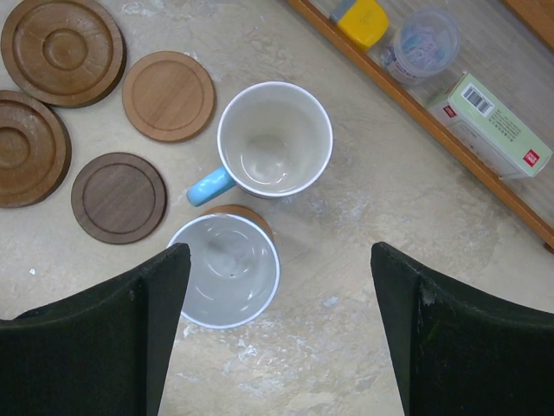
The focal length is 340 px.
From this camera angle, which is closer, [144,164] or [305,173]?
[305,173]

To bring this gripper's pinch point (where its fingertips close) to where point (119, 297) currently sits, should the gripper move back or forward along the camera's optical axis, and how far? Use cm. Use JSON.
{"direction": "back", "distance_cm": 6.2}

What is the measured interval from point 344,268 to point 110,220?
0.241 m

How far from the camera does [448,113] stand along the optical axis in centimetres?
33.0

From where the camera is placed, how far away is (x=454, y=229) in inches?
14.68

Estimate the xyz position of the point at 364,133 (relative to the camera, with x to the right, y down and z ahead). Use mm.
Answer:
(87, -85, 362)

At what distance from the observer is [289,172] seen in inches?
13.36

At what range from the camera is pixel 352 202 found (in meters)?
0.361

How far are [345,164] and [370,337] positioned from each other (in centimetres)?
18.7

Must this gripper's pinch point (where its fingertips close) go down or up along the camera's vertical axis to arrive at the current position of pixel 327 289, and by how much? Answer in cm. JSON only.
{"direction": "down", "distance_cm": 6.5}

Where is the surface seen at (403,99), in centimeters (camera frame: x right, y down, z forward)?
(12.0, -11.2, 33.6)

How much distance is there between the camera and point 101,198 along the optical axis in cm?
32.8

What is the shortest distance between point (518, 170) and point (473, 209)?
0.211 ft

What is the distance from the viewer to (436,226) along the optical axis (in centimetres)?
37.1

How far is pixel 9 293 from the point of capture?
1.064ft

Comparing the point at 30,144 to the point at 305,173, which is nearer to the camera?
the point at 305,173

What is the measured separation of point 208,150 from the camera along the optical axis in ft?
1.131

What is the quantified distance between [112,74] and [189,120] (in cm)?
8.4

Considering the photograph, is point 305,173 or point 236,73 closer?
point 305,173

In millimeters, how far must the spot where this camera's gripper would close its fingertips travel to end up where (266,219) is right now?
202

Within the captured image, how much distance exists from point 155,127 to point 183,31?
103mm

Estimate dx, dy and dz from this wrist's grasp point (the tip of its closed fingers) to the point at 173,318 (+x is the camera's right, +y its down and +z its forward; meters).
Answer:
(-0.040, 0.024, -0.023)

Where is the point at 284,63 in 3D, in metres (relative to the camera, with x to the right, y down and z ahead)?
(0.002, -0.155, 0.353)

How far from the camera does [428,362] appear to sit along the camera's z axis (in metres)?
0.092

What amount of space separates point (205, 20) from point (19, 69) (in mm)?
182

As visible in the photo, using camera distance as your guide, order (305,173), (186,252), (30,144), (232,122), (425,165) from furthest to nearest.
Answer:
(425,165) > (30,144) > (305,173) > (232,122) > (186,252)

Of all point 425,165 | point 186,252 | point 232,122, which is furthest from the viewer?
point 425,165
